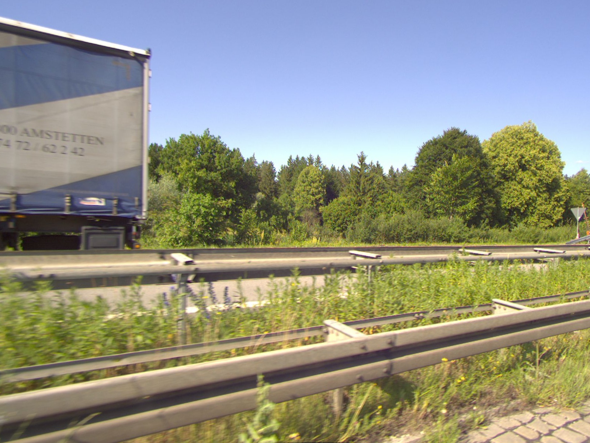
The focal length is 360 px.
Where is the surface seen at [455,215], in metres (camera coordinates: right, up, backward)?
(12.18, 0.43, -26.71)

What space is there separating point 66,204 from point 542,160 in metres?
76.6

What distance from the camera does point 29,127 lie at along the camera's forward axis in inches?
242

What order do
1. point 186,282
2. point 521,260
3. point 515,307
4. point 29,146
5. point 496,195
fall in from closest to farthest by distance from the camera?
point 186,282, point 515,307, point 521,260, point 29,146, point 496,195

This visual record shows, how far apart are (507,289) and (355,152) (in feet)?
217

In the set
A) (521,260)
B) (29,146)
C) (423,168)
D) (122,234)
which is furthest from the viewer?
(423,168)

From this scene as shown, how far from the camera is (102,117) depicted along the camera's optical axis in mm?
6676

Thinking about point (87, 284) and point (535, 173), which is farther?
point (535, 173)

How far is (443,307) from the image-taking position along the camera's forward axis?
3258 mm

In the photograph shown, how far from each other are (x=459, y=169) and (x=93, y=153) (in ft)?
85.8

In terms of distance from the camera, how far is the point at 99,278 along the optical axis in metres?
3.14

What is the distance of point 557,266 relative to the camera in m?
5.35

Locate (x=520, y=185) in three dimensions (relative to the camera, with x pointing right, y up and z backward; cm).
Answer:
(4194, 635, -6481)

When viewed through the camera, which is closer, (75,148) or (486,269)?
(486,269)

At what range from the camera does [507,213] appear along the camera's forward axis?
226 feet

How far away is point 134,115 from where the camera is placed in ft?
22.7

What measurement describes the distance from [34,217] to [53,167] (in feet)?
3.39

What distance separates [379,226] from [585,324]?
1804 centimetres

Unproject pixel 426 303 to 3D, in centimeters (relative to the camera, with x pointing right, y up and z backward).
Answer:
(125, -75, -336)

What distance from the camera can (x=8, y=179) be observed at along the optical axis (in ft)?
19.9

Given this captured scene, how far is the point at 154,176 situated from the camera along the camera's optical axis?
6971 millimetres

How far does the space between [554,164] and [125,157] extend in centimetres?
7858

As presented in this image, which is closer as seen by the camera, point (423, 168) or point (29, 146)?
point (29, 146)
